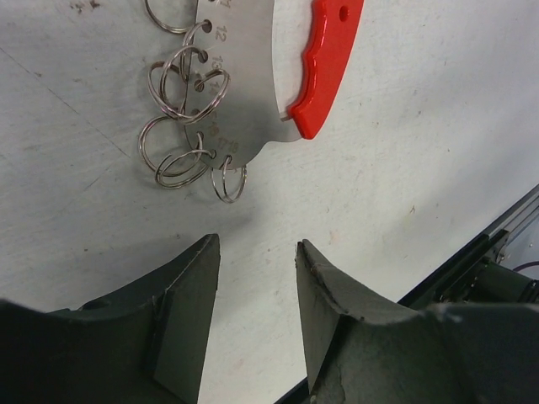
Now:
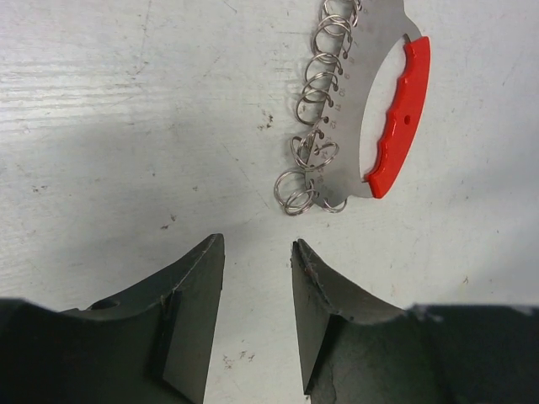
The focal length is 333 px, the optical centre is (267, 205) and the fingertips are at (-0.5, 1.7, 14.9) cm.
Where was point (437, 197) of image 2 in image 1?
[385, 115]
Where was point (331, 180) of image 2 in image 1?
[232, 127]
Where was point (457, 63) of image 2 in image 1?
out of view
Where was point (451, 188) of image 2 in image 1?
[402, 102]
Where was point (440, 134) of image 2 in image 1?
[392, 23]
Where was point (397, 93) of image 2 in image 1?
out of view
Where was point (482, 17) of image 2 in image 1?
out of view
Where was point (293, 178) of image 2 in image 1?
[166, 125]
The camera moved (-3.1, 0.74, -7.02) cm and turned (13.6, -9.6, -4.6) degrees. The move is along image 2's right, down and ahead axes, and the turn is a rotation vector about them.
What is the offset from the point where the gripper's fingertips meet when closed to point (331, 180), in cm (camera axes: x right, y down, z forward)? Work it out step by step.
In image 1: (232, 127)
Lens distortion: small
With the camera's turn undone = (232, 127) rotated by (-13.6, 9.6, 4.6) degrees = (291, 207)
Shift in x = 291 − 331 = -40 px
Pixels from centre = 291 − 267 = 24 px
Depth = (focal length × move right − pixels from centre × move ahead) ÷ shift = (333 × (-3.1) − 24 × (-7.02)) ÷ (-40) = (-1032.3 − (-168.48)) ÷ (-40) = -863.82 ÷ (-40) = 21.6 cm
Right of the camera = (x − centre x) × depth ÷ focal length = (331 − 267) × 21.6 ÷ 333 = 4.2 cm
Down from the camera = (y − centre y) × depth ÷ focal length = (180 − 205) × 21.6 ÷ 333 = -1.6 cm
Offset = (right, down, depth) − fingertips = (4.2, -1.6, 21.6) − (-0.5, 1.7, 14.9) = (4.7, -3.3, 6.7) cm
Would the fingertips close on that exact spot? no
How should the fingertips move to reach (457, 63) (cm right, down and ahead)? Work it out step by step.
In image 1: out of view, so can't triangulate
Depth ≈ 25.8 cm
Right of the camera ≈ 15.0 cm
Down from the camera ≈ -11.2 cm
Offset = (right, down, depth) − fingertips = (15.0, -11.2, 25.8) − (-0.5, 1.7, 14.9) = (15.5, -12.9, 10.9) cm
Would the fingertips close on that exact spot? no
